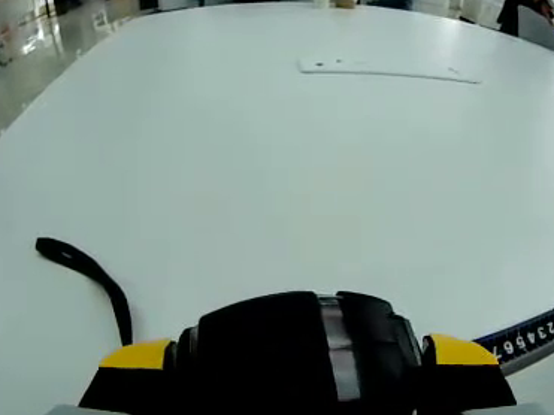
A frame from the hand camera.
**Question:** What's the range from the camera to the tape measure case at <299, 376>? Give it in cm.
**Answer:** approximately 6.9 cm

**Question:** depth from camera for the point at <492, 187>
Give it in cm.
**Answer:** approximately 23.7 cm

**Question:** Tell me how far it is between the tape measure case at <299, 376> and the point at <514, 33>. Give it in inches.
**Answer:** approximately 60.0 in

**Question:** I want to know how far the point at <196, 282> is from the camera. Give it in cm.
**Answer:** approximately 18.5 cm

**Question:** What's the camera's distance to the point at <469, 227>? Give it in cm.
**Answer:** approximately 20.7 cm

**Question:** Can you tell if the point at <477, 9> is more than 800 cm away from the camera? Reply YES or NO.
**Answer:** NO

